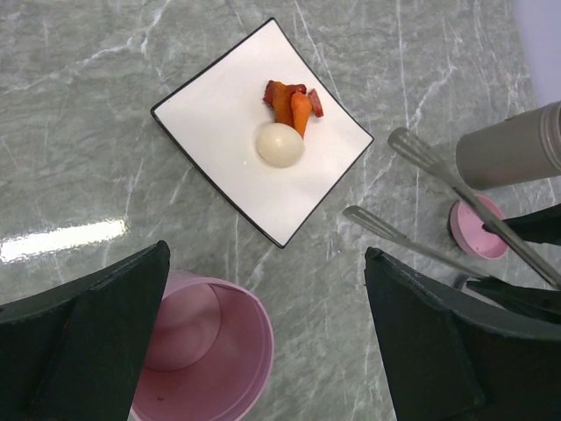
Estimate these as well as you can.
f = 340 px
Any idea how wide the white ball at [280, 145] is? [cm] -> 6.0 cm
Work out how far the grey tub at [508, 149] is from the tall pink tub at [206, 351]. [cm] -> 51.7 cm
Give the depth of the white square plate at [219, 114] relative to the camera. [cm] -> 40.8 cm
